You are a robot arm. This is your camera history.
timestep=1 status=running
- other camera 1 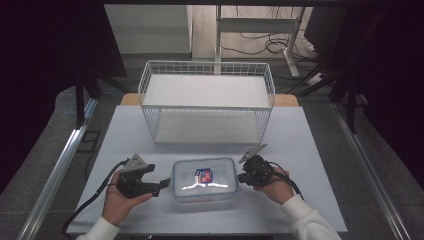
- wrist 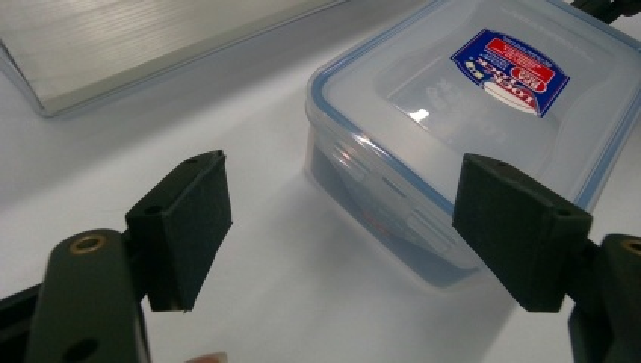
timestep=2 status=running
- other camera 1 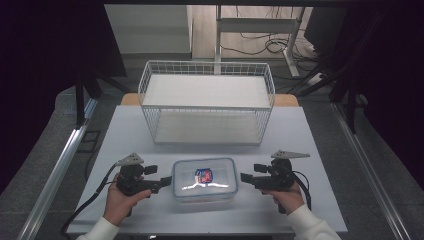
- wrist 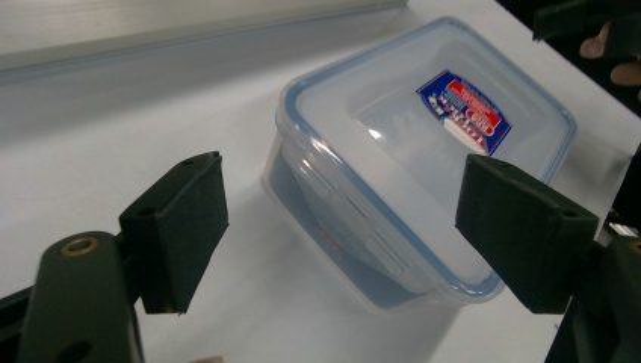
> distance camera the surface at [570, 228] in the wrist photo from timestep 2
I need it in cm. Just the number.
7.0
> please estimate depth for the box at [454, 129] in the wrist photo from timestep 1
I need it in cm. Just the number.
15.0
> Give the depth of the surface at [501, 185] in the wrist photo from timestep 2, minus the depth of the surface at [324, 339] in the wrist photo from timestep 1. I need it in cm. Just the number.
-6.7
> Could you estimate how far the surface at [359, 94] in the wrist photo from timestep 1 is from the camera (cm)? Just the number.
15.2
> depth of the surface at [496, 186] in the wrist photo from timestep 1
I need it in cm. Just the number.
8.7
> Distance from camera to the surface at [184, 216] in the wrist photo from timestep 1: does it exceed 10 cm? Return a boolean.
false
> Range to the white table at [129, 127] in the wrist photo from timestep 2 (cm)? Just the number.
18.2
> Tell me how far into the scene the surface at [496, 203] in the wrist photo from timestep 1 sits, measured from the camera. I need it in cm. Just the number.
8.7
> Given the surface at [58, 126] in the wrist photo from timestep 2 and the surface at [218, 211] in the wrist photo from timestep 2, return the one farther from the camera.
surface at [58, 126] in the wrist photo from timestep 2
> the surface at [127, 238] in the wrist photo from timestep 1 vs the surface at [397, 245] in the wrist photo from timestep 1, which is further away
surface at [397, 245] in the wrist photo from timestep 1
